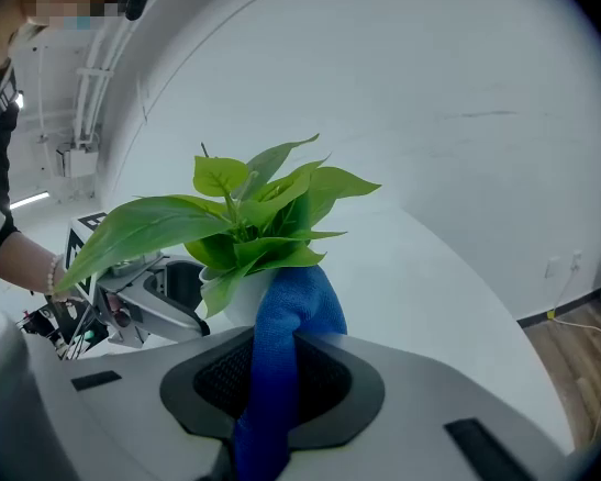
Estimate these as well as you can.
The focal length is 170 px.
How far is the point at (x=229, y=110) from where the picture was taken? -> 68.8 centimeters
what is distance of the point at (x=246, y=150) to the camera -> 74.1 centimeters
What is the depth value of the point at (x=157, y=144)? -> 97.1 centimeters
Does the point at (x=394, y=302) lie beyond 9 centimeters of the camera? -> Yes
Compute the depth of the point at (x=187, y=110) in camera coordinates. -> 76.9 centimeters
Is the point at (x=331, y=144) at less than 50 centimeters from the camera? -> No
